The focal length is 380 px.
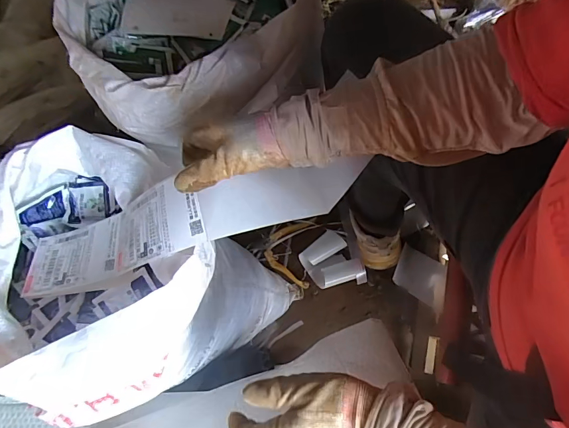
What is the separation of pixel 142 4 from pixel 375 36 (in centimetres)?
31.6

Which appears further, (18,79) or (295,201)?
(18,79)

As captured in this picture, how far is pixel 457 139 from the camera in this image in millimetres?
333

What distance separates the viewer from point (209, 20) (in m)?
0.51

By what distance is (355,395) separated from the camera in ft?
0.99

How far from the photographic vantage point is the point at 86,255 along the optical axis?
435 millimetres

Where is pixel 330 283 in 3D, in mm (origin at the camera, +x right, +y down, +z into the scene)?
(89, 133, 715)

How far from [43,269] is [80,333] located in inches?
5.98

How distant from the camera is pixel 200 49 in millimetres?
511

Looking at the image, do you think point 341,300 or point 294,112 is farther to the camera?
point 341,300

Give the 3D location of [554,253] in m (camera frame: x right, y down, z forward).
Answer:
(0.169, 0.024, 0.228)

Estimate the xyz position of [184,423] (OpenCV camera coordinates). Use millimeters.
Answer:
(-131, 273, 494)

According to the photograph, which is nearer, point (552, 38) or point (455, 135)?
point (552, 38)

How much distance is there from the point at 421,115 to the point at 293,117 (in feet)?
0.35

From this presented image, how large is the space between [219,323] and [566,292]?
39.8 centimetres

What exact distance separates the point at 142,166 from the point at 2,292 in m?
0.20

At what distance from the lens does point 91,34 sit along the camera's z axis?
51.6 centimetres

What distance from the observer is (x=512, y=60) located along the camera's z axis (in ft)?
0.92

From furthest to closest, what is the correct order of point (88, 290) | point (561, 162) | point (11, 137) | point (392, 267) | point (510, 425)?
point (11, 137) > point (392, 267) > point (88, 290) > point (510, 425) > point (561, 162)

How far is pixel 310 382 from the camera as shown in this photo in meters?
0.31

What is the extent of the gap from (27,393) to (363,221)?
485 millimetres

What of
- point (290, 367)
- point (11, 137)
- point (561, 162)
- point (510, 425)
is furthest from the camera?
point (11, 137)

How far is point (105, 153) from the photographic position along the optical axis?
44.2cm
